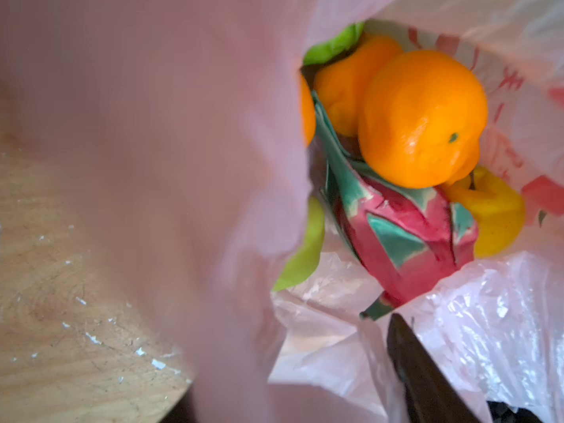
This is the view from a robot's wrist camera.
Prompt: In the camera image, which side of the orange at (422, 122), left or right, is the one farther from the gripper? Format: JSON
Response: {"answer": "right"}

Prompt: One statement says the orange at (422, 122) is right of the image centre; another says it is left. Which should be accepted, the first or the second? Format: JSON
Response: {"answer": "the first"}

